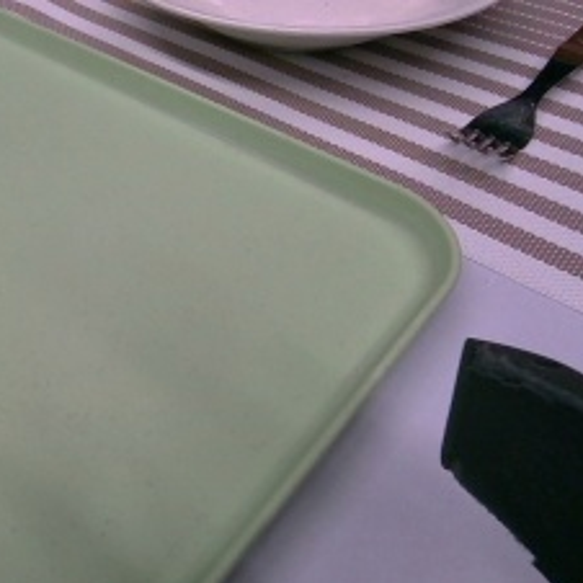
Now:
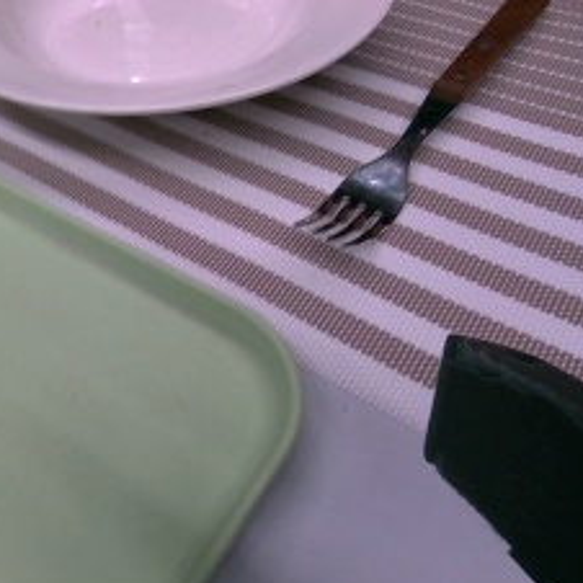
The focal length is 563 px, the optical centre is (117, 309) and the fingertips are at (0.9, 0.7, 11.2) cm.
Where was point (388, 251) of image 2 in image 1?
[520, 173]
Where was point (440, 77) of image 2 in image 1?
[561, 45]
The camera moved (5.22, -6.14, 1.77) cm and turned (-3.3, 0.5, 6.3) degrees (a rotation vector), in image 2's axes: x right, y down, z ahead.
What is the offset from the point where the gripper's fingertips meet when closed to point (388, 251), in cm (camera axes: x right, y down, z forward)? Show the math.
In image 1: (520, 173)
Lens distortion: small
With the camera's turn undone = (520, 173) rotated by (3.3, -0.5, -6.3) degrees = (500, 95)
Disparity in y = 95 - 251 = -156 px
Pixels from centre = 95 - 309 = -214 px
Depth = (focal length × move down - pixels from centre × move ahead) / disparity = (563 × (-6.14) - (-214) × 1.77) / (-156) = (-3456.82 - (-378.78)) / (-156) = -3078.04 / (-156) = 19.7 cm
Right of the camera = (x - centre x) × depth / focal length = (388 - 117) × 19.7 / 563 = 9.5 cm
Down from the camera = (y - centre y) × depth / focal length = (251 - 309) × 19.7 / 563 = -2.0 cm
Offset = (right, down, depth) - fingertips = (9.5, -2.0, 19.7) - (0.9, 0.7, 11.2) = (8.6, -2.7, 8.5) cm
Between the fingers? no
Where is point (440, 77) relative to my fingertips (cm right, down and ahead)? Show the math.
In image 1: (561, 45)
Lens distortion: small
With the camera's turn undone = (561, 45) rotated by (3.3, -0.5, -6.3) degrees = (533, -42)
Disparity in y = -42 - 77 = -119 px
Pixels from centre = -42 - 309 = -351 px
Depth = (focal length × move down - pixels from centre × move ahead) / disparity = (563 × (-6.14) - (-351) × 1.77) / (-119) = (-3456.82 - (-621.27)) / (-119) = -2835.55 / (-119) = 23.8 cm
Right of the camera ≈ 13.8 cm
Down from the camera ≈ -10.0 cm
Offset = (right, down, depth) - fingertips = (13.8, -10.0, 23.8) - (0.9, 0.7, 11.2) = (12.9, -10.7, 12.6) cm
Between the fingers? no
